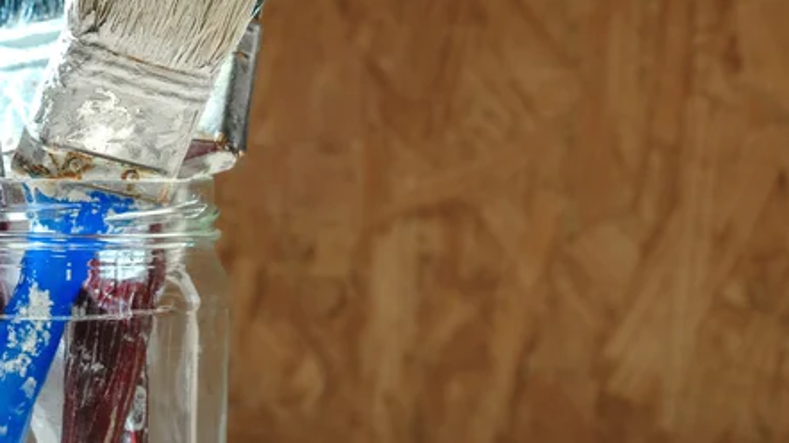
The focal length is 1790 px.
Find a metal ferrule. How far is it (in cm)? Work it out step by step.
Location: (111, 115)
Endpoints: (27, 125), (204, 104)
Span in pixels = √((204 - 27)² + (125 - 104)²) = 178 px
Actual span ≈ 4.4 cm
Depth = focal length · actual span / span in pixels = 1790 · 4.4 / 178 = 44.2 cm
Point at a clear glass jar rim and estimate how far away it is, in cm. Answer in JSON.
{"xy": [50, 209], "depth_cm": 44.8}
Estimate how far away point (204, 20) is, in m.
0.440
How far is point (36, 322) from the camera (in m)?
0.446
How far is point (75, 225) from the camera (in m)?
0.448
